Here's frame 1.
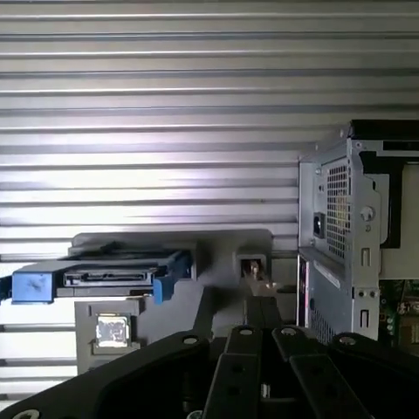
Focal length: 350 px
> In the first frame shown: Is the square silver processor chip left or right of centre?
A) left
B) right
A)
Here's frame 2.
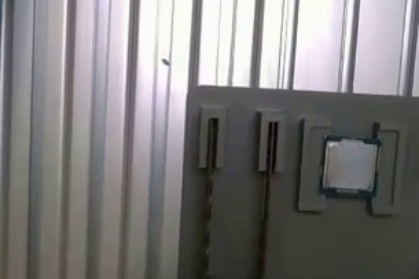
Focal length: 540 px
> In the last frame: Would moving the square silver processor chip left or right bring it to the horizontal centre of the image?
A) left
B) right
A)
